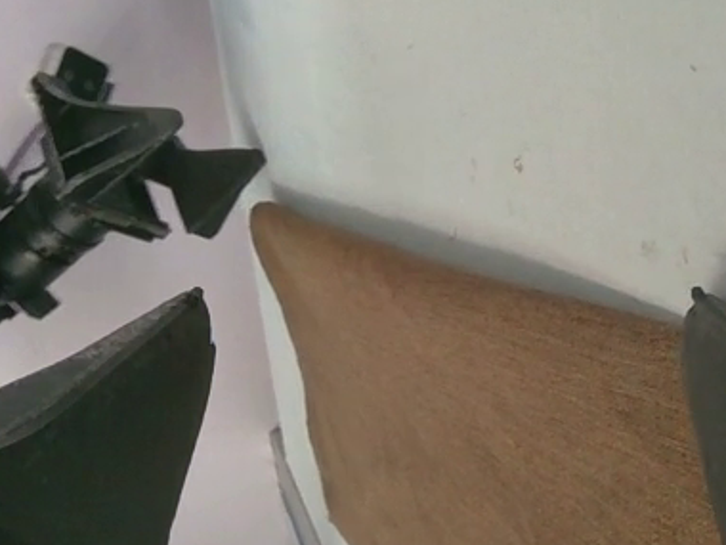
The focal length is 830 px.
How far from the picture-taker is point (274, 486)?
0.967m

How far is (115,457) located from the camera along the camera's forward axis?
11.1 centimetres

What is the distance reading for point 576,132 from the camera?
0.565 feet

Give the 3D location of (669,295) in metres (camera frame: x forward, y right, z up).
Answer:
(0.153, 0.059, -0.004)

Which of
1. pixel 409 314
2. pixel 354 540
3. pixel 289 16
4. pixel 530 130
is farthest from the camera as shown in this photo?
pixel 354 540

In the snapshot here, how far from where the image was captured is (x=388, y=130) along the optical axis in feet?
0.966

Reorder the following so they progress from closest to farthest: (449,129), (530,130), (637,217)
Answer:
(637,217), (530,130), (449,129)

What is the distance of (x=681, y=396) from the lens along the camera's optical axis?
155 mm

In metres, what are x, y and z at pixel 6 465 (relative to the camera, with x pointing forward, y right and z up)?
(0.086, -0.034, -0.019)

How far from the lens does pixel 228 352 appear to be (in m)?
0.883

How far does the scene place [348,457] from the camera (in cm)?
50.0

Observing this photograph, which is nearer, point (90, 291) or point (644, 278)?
point (644, 278)

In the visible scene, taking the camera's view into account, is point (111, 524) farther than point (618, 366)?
No

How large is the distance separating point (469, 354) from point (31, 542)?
0.181 meters

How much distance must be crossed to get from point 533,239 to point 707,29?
0.280 ft

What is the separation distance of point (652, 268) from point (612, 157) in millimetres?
24

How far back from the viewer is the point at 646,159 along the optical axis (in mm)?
150

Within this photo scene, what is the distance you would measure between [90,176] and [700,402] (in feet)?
1.453

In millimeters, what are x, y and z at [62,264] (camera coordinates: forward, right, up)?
(599, -206, 7)

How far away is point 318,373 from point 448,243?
0.267 metres

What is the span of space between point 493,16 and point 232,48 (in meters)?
0.437

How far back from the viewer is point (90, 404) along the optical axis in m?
0.104

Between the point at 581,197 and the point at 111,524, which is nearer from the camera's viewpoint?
the point at 111,524
